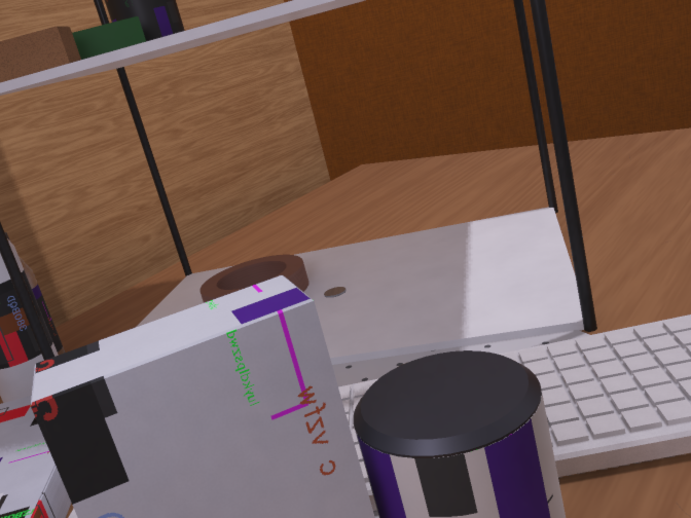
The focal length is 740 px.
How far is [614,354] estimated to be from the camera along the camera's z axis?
47.3 centimetres

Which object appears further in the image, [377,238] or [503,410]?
[377,238]

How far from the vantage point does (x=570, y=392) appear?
1.455ft

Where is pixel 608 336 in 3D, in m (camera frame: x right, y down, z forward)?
(0.173, 0.051, 0.490)

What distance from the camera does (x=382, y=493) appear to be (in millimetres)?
281

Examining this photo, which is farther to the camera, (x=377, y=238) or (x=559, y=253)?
(x=377, y=238)

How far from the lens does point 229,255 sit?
3.252ft

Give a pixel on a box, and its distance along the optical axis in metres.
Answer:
[29,53], 0.573 metres

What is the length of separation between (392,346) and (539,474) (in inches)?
12.28

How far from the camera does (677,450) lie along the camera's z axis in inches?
15.16

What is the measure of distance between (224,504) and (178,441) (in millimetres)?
29

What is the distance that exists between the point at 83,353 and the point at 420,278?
0.48 meters

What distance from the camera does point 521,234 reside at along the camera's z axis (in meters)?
0.76

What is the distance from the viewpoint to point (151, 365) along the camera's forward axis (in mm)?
234

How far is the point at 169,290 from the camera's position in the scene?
35.70 inches

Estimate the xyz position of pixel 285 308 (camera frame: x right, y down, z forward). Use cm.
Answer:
(-2.0, 1.7, 24.6)

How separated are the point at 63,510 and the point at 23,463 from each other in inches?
1.92

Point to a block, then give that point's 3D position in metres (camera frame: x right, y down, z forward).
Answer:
(109, 37), at (-0.206, -0.193, 0.641)
